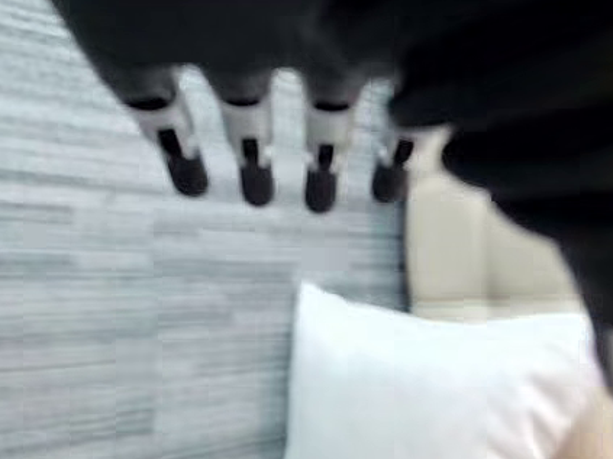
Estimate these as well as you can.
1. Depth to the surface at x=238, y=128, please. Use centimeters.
14.5 cm
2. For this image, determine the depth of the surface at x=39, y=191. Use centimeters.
53.8 cm
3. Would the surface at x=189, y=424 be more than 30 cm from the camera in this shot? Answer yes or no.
Yes
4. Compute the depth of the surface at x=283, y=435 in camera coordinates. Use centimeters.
63.5 cm
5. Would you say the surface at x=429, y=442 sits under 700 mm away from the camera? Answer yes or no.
Yes
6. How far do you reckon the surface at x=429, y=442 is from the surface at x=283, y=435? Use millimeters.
310 mm
